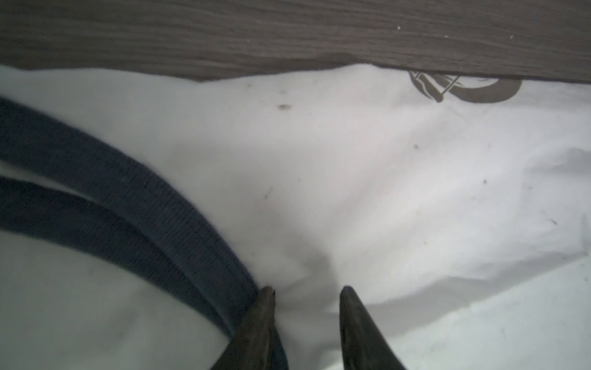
the point at (475, 290) z-depth: 112 mm
viewer distance to the point at (320, 341): 100 mm
camera proximity the point at (543, 98) vs the point at (215, 64): the point at (215, 64)
depth to the point at (464, 138): 115 mm
camera depth of the point at (117, 250): 85 mm
range the point at (215, 64) to the point at (117, 250): 80 mm
